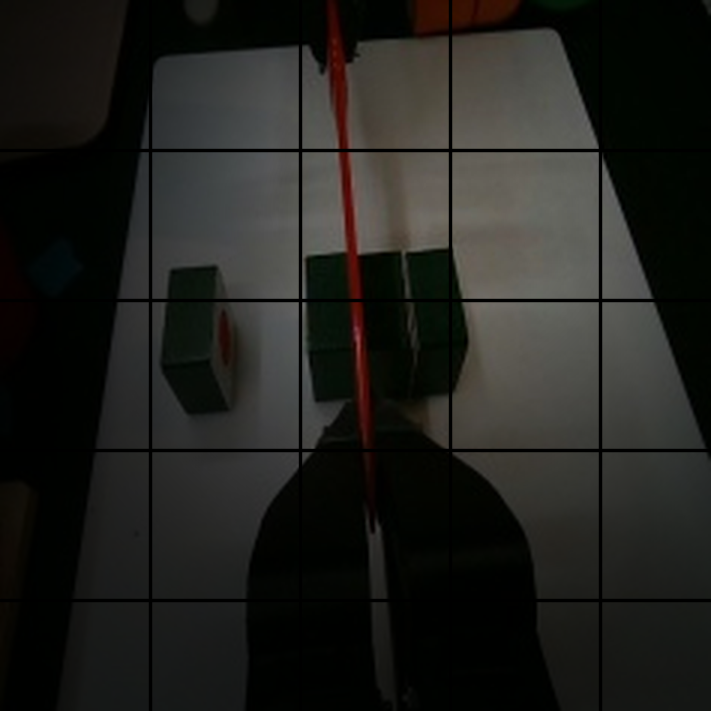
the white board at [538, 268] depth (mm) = 223
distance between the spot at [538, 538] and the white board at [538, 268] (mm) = 97
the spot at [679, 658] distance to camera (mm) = 164
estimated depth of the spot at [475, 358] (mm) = 207
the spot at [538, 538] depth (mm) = 178
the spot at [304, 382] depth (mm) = 204
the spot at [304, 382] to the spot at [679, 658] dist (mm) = 161
